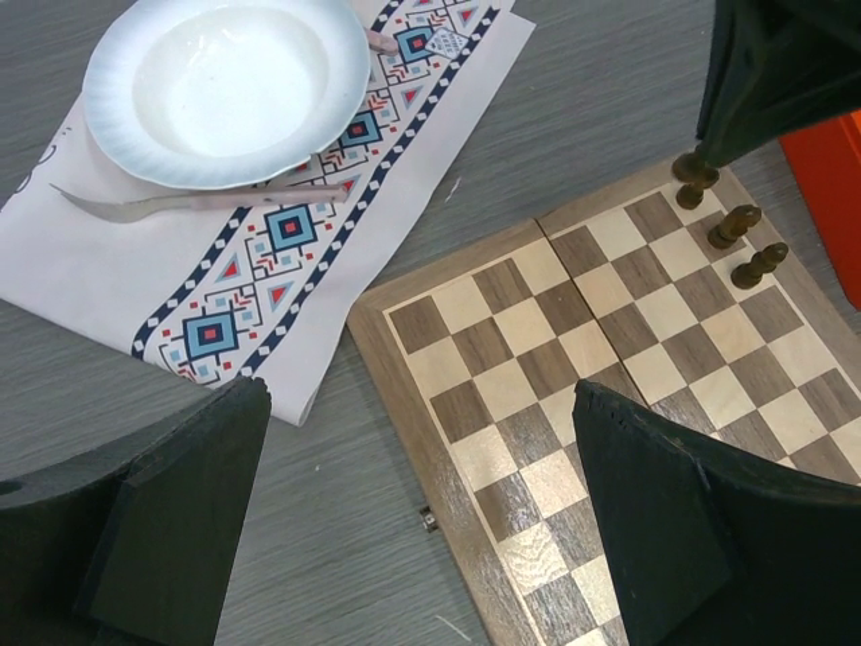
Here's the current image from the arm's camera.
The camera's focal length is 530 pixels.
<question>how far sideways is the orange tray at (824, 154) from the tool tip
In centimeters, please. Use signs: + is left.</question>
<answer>-27.7</answer>
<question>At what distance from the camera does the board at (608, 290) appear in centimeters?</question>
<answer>34.0</answer>
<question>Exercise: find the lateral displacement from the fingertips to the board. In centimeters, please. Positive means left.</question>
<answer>-11.9</answer>
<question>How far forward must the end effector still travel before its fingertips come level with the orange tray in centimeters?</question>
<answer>23.9</answer>
